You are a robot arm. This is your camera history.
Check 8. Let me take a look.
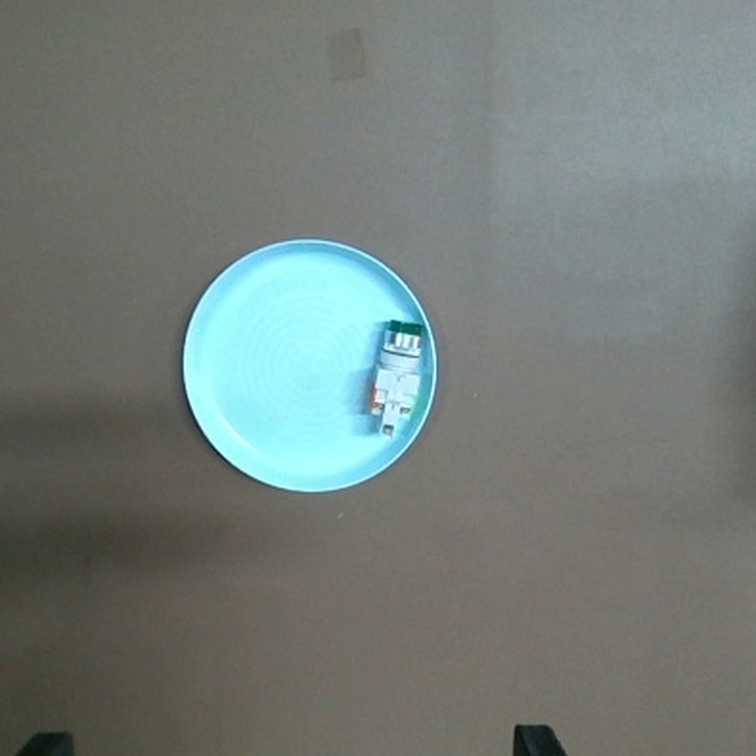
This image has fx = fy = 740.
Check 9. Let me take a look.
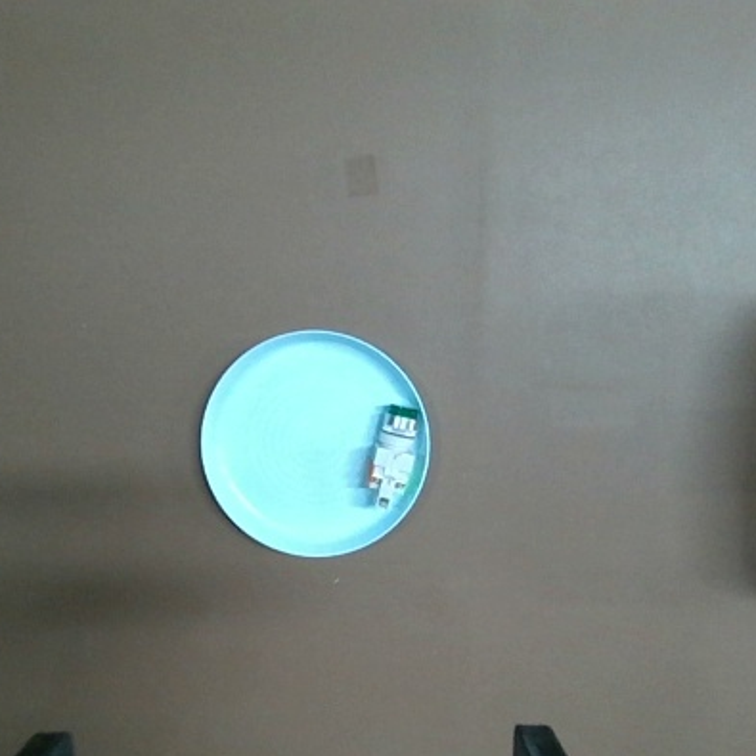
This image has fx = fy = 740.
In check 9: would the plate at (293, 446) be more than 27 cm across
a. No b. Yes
a
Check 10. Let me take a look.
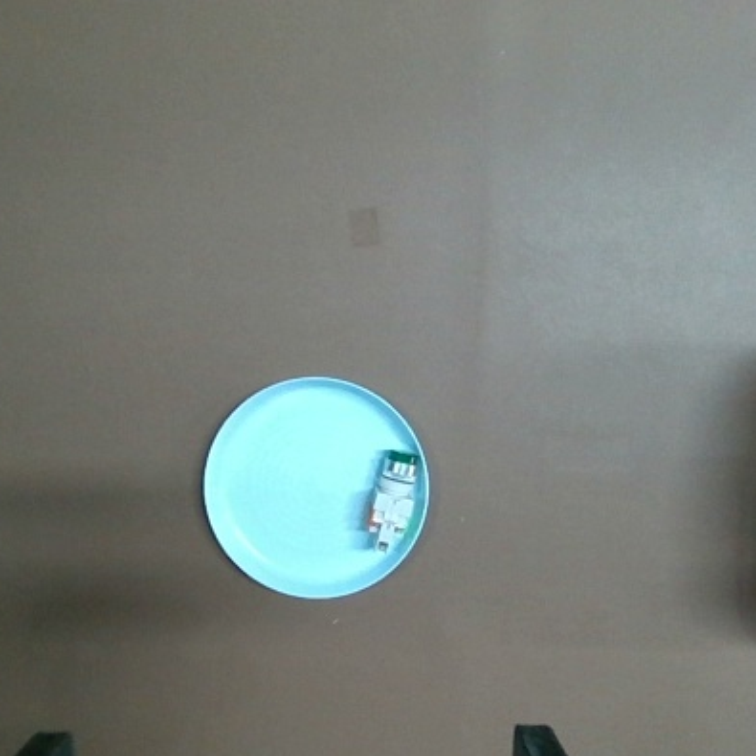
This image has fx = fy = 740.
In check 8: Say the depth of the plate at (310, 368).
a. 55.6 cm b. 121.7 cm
a
